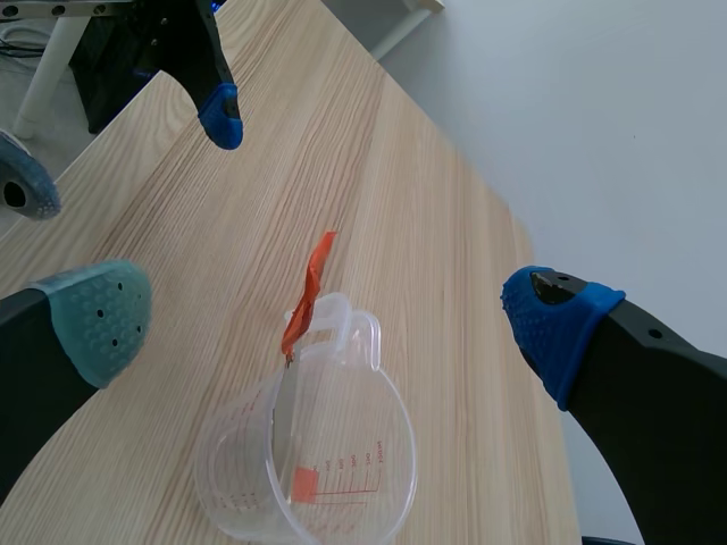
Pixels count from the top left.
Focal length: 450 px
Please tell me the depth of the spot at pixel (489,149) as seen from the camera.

104.0 cm

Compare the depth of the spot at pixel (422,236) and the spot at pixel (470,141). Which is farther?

The spot at pixel (470,141)

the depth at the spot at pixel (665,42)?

82.5 cm

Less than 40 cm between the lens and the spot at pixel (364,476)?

Yes

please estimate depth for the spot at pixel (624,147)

87.5 cm

